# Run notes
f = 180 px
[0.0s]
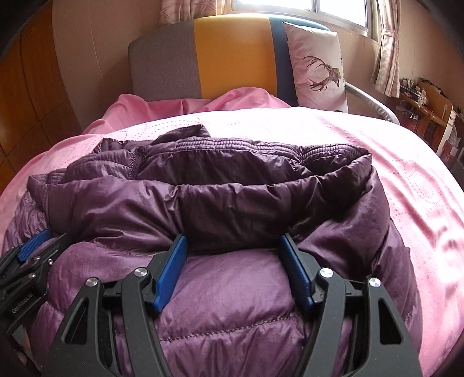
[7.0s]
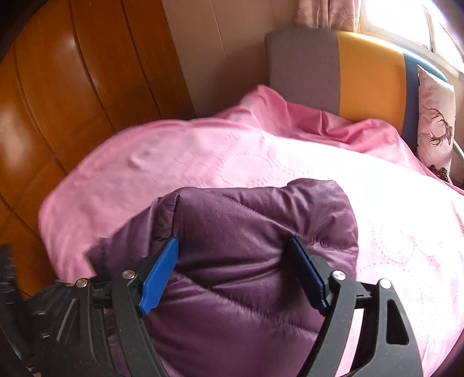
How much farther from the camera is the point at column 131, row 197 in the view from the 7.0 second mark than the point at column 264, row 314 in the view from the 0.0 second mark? 13 inches
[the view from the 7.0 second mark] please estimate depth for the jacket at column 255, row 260 about 4 inches
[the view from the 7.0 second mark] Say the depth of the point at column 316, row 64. about 22 inches
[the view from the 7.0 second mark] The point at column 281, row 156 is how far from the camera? about 15 inches
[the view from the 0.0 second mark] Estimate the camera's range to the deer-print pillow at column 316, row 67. about 23 inches
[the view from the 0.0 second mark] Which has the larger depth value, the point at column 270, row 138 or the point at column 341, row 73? the point at column 341, row 73
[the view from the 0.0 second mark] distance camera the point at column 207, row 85 about 28 inches
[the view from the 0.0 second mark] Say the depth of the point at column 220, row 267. about 4 inches
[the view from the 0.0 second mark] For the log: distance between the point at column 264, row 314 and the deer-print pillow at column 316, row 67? about 36 inches
